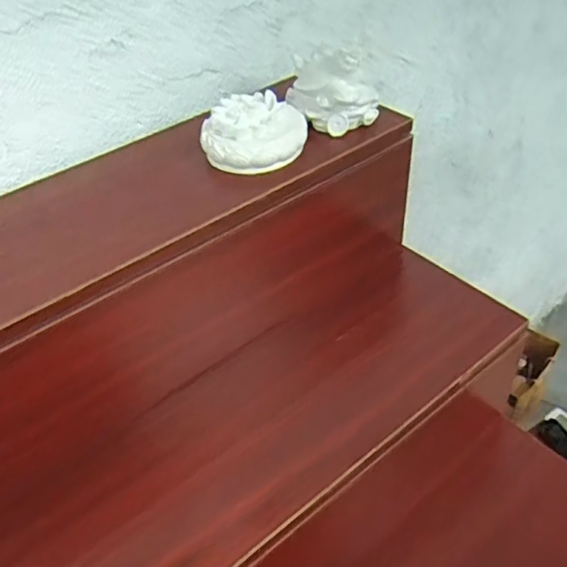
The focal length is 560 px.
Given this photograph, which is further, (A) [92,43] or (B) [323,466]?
(A) [92,43]

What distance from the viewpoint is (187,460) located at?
0.55 metres

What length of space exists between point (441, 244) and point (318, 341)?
76.7 centimetres

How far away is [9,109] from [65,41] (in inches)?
3.76

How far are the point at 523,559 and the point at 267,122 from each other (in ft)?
1.81

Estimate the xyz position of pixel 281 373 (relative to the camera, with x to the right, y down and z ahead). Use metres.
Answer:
(-0.002, 0.099, 0.619)

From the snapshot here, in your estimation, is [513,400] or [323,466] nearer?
[323,466]

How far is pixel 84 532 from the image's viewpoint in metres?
0.51

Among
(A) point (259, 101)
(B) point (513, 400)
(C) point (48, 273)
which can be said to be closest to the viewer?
(C) point (48, 273)

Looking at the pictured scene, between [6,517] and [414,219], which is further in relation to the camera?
[414,219]

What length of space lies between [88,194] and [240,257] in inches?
7.06

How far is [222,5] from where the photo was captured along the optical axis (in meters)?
0.71

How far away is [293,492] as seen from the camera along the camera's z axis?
52.9cm

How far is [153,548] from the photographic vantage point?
0.50 meters

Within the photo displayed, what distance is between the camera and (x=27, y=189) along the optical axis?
64.5 centimetres

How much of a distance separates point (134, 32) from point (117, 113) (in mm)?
95

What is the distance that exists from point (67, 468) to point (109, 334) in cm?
15.3

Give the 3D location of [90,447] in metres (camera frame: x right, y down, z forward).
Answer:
(-0.207, 0.177, 0.606)

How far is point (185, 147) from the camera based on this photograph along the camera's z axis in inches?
26.20

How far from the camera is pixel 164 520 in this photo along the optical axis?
0.52m

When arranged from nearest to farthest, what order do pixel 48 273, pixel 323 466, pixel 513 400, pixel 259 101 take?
pixel 48 273 < pixel 323 466 < pixel 259 101 < pixel 513 400

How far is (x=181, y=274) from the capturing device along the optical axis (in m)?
0.59

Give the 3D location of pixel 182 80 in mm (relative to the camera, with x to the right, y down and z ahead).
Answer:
(-129, -259, 719)
